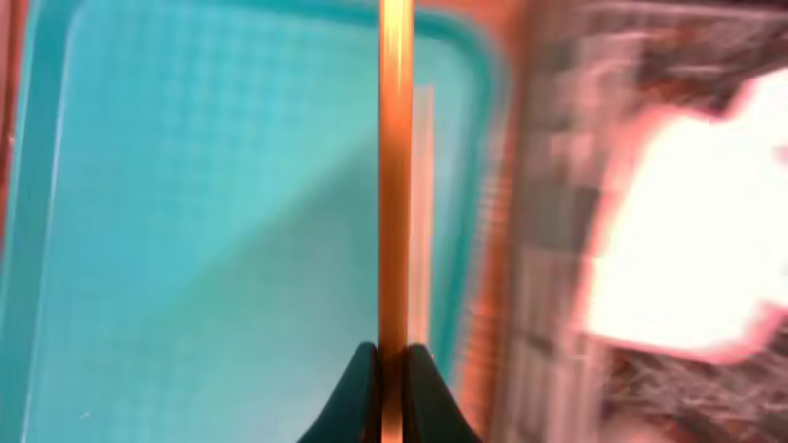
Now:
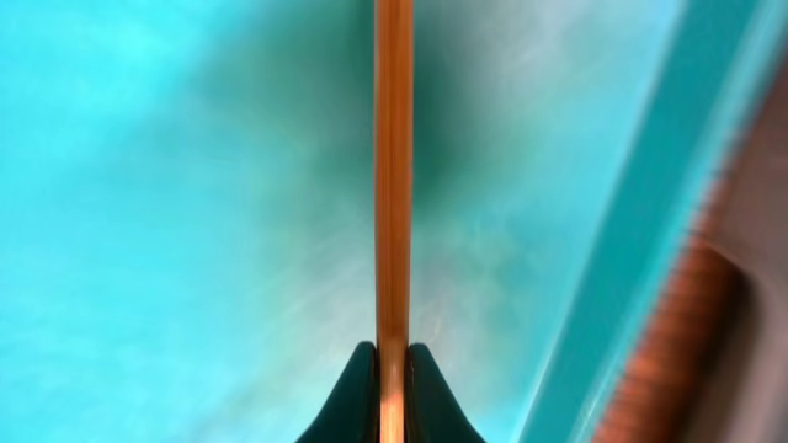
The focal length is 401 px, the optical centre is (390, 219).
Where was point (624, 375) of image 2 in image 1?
[471, 312]
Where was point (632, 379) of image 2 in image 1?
[477, 315]
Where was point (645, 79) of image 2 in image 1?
[452, 168]
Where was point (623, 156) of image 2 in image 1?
[449, 200]
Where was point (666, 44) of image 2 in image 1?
[457, 155]
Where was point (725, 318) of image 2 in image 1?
[511, 275]
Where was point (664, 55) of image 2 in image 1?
[457, 159]
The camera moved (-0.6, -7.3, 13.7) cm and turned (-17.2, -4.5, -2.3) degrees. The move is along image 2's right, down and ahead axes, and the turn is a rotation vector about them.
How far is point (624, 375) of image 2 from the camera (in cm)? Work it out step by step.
Same point in image 1: (471, 312)
Lens distortion: small
With the camera's turn undone = (471, 312) rotated by (17.2, 4.5, 2.3) degrees = (501, 194)
Shift in y = 194 - 375 = -181 px
Pixels from centre = 194 - 219 = -25 px
Depth = (focal length × move down - pixels from centre × move ahead) / shift = (401 × (-7.3) - (-25) × 13.7) / (-181) = (-2927.3 - (-342.5)) / (-181) = -2584.8 / (-181) = 14.3 cm
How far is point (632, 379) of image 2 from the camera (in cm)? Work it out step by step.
Same point in image 1: (477, 315)
Lens distortion: small
With the camera's turn undone = (477, 315) rotated by (17.2, 4.5, 2.3) degrees = (506, 197)
Shift in y = 197 - 379 = -182 px
Pixels from centre = 197 - 219 = -22 px
Depth = (focal length × move down - pixels from centre × move ahead) / shift = (401 × (-7.3) - (-22) × 13.7) / (-182) = (-2927.3 - (-301.4)) / (-182) = -2625.9 / (-182) = 14.4 cm
